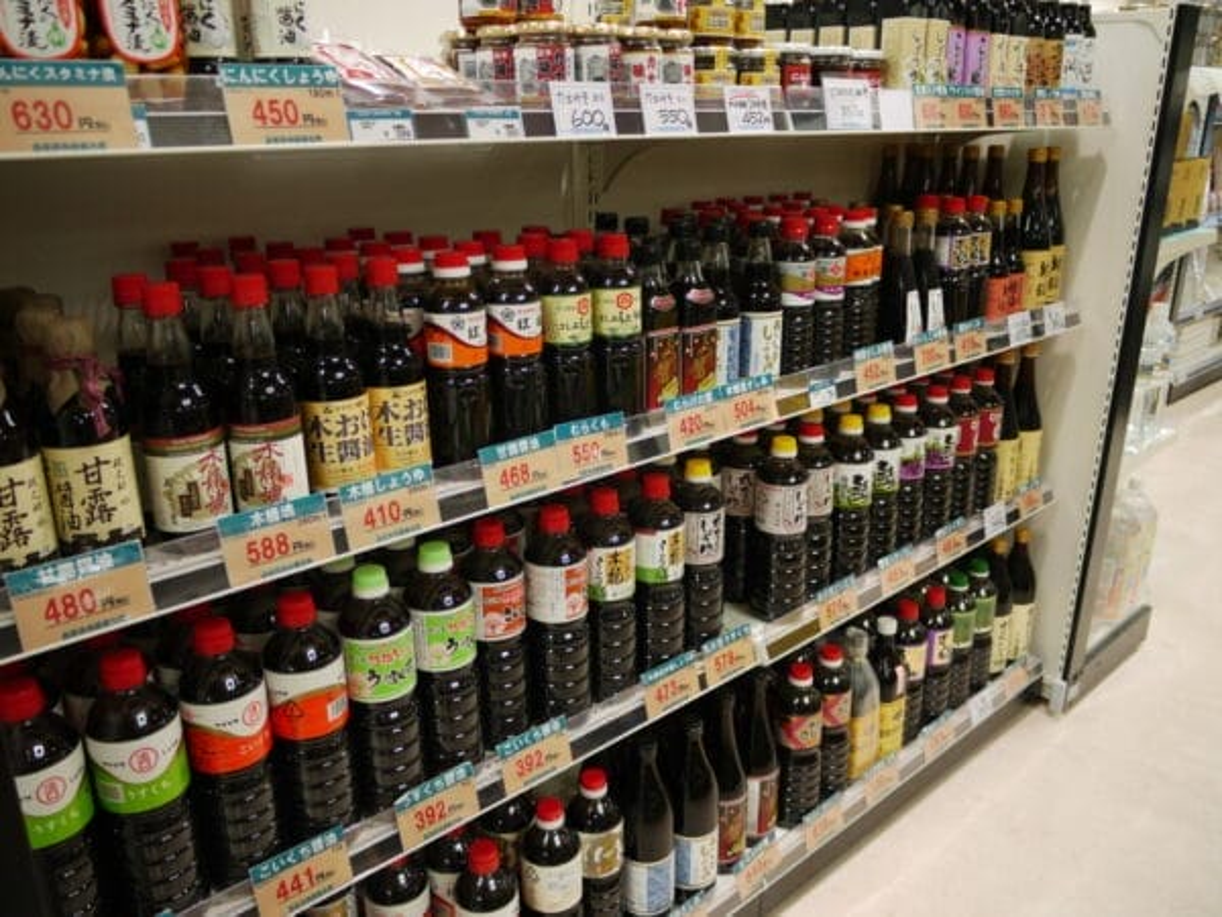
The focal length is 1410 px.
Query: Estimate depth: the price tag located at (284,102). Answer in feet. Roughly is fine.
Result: 4 feet
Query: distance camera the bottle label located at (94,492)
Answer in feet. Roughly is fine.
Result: 4 feet
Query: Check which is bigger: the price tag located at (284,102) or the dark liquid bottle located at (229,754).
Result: The dark liquid bottle
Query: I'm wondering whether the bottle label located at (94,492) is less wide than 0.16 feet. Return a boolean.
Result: False
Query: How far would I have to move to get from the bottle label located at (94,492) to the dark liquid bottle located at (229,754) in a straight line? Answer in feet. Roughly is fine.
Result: 1 foot
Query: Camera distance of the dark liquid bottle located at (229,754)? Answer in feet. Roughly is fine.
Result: 5 feet
